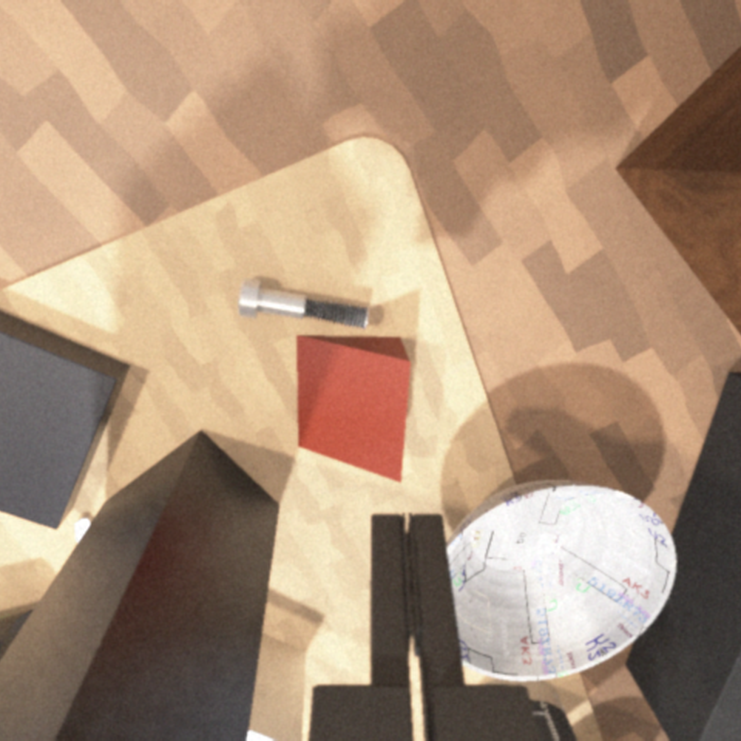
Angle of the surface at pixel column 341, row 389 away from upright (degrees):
56
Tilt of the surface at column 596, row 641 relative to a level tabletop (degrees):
65
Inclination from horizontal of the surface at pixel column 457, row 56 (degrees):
0
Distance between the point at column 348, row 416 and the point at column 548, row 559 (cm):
13.9
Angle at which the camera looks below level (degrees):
67
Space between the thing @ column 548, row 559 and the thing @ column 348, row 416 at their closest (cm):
3.0
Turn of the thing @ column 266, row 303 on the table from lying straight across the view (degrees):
11
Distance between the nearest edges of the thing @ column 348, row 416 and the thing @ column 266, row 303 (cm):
0.5
